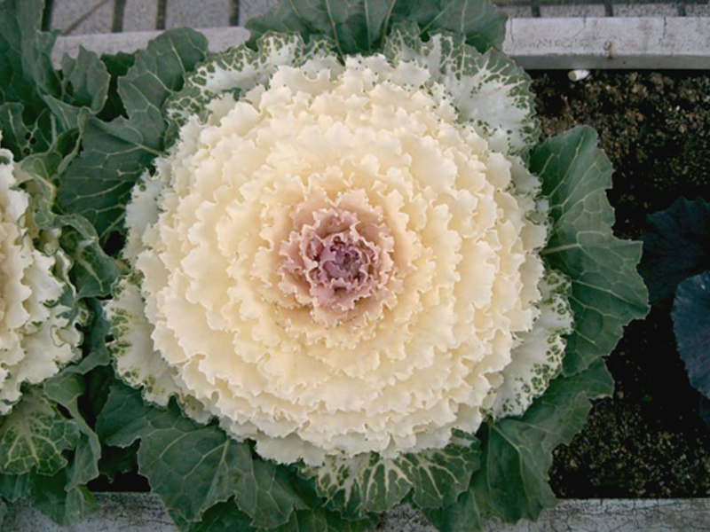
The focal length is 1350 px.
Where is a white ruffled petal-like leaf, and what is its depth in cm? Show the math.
Position in the image: (475, 86)
Edges: (398, 26), (539, 136)
Span in pixels = √((539 - 398)² + (136 - 26)²) = 179 px
Actual span ≈ 10.9 cm
Depth = focal length · actual span / span in pixels = 1350 · 10.9 / 179 = 82.2 cm
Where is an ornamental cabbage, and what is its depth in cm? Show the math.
Position in the image: (341, 266)
Edges: (128, 241), (564, 291)
Span in pixels = √((564 - 128)² + (291 - 241)²) = 439 px
Actual span ≈ 24.2 cm
Depth = focal length · actual span / span in pixels = 1350 · 24.2 / 439 = 74.4 cm
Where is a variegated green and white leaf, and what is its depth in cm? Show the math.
Position in the image: (395, 479)
Edges: (317, 489), (478, 466)
Span in pixels = √((478 - 317)² + (489 - 466)²) = 163 px
Actual span ≈ 9.8 cm
Depth = focal length · actual span / span in pixels = 1350 · 9.8 / 163 = 81.2 cm
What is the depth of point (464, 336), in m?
0.734
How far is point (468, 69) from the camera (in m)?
0.824
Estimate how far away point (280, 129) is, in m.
0.748
